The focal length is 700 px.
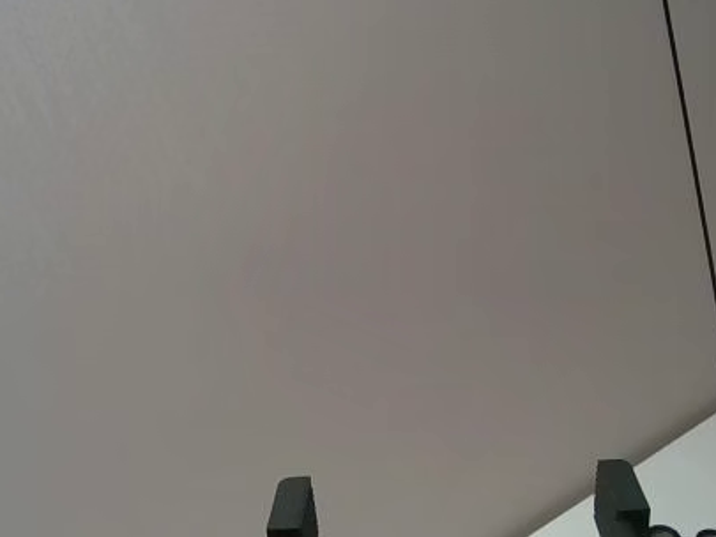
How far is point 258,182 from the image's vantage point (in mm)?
375

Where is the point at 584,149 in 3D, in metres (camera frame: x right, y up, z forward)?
(0.147, 0.078, 0.442)

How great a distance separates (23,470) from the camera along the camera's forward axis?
36.0 cm

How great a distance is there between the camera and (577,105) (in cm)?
43.5

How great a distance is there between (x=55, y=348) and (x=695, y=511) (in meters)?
0.392

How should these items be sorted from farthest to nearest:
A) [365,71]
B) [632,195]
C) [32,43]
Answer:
[632,195], [365,71], [32,43]

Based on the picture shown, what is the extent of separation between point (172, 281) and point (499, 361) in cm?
21.0

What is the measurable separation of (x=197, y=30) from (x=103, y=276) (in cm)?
13.0

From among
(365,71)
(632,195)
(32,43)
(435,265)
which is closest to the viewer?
(32,43)

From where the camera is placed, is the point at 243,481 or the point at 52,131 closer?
the point at 52,131

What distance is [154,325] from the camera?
369mm

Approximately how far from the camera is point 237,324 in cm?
38.4

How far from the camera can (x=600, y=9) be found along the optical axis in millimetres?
429

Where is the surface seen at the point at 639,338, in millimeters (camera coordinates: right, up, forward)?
(202, -50, 486)

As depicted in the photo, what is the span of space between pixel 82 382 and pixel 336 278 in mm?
141

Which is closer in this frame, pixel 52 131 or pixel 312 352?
pixel 52 131

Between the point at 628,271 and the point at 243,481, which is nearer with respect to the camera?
the point at 243,481

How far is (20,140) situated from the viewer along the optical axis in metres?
0.334

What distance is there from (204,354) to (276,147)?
117 mm

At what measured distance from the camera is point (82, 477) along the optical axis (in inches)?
14.57

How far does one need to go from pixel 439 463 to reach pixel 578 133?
0.231 m

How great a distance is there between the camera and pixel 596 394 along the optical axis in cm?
48.2

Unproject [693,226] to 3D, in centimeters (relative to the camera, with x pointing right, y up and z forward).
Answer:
(24.4, 3.0, 48.7)
